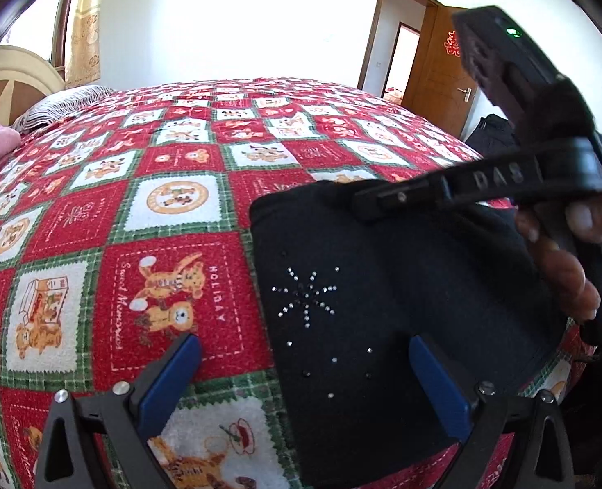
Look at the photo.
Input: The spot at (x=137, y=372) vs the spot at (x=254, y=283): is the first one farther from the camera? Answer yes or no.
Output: no
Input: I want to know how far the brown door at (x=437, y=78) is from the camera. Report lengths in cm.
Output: 200.2
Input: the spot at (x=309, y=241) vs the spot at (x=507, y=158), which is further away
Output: spot at (x=309, y=241)
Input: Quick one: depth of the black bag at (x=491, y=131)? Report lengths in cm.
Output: 163.8
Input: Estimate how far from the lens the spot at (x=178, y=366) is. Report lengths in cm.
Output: 8.1
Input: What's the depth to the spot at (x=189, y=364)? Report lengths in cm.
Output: 9.0
